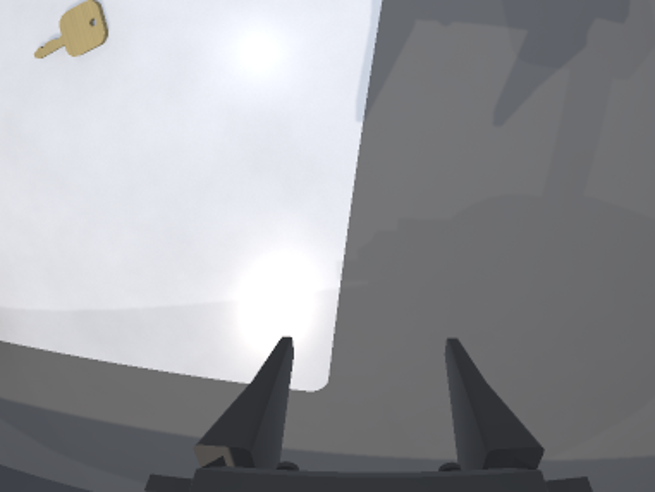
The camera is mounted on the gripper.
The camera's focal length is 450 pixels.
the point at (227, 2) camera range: 174 mm.
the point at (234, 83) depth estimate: 191 mm.
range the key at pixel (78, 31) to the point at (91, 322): 171 mm.
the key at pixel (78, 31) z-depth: 178 mm.
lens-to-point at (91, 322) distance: 259 mm.
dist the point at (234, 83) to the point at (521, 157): 133 mm.
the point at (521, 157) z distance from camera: 195 mm.
